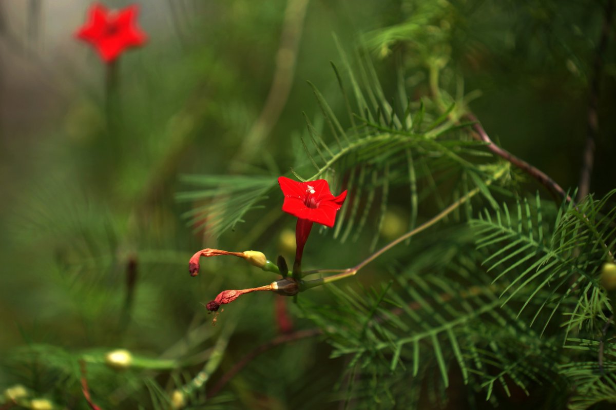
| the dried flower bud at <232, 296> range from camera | 184 mm |
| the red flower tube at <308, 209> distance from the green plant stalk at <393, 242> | 41 mm |
